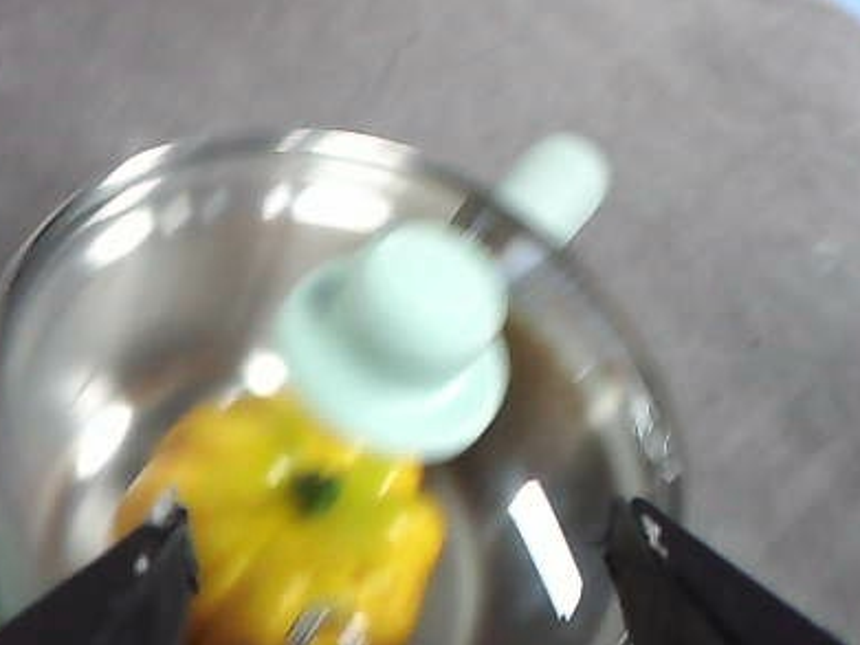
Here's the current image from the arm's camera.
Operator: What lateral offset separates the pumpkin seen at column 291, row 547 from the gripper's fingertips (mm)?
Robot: left by 28 millimetres
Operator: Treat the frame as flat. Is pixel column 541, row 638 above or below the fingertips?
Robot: below
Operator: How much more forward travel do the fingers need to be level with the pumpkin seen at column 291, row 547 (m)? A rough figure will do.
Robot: approximately 0.10 metres
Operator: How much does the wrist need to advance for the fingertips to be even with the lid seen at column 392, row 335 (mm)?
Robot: approximately 68 millimetres
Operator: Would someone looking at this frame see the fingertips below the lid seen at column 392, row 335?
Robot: yes
